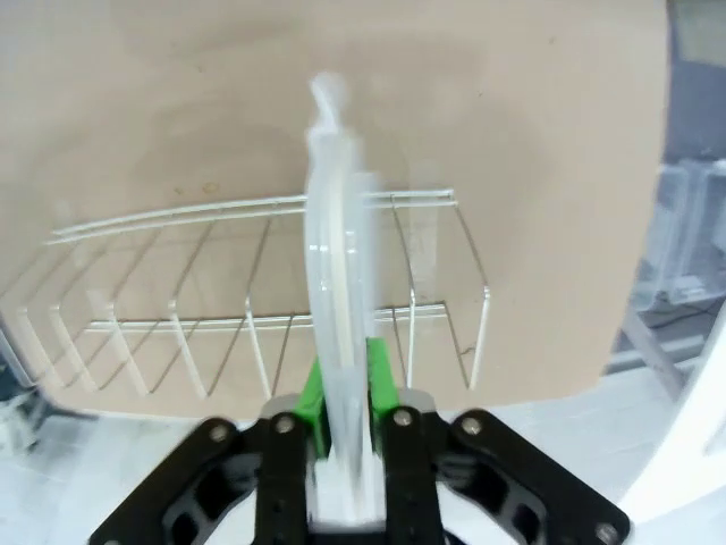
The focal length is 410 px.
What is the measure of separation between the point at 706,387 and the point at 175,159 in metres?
0.61

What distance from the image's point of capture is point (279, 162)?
0.794 ft

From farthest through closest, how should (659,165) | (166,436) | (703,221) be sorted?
(166,436)
(703,221)
(659,165)

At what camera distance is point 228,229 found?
0.26 m

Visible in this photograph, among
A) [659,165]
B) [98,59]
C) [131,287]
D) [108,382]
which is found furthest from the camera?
[108,382]

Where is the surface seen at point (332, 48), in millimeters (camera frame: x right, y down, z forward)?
(-17, -130, 206)

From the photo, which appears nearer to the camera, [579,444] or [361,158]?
[361,158]

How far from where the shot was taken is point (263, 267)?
0.915 feet

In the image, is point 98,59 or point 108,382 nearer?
point 98,59

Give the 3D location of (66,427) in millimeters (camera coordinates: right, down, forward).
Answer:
(-1450, 717, 1557)

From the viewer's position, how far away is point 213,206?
25.3 cm

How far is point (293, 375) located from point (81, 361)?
0.22 m

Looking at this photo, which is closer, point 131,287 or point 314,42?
point 314,42

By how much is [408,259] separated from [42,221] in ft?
0.94

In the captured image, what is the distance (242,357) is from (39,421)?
1.64 metres

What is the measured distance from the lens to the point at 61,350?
0.32 metres

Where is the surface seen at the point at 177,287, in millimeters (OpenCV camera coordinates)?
(-135, 5, 281)

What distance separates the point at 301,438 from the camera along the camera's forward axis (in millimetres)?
98

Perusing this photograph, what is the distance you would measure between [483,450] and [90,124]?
28.9 centimetres

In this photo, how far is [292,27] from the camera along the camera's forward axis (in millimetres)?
199

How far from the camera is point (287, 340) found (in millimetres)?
311

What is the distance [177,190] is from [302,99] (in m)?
0.10

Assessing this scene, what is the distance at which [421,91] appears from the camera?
0.22 meters
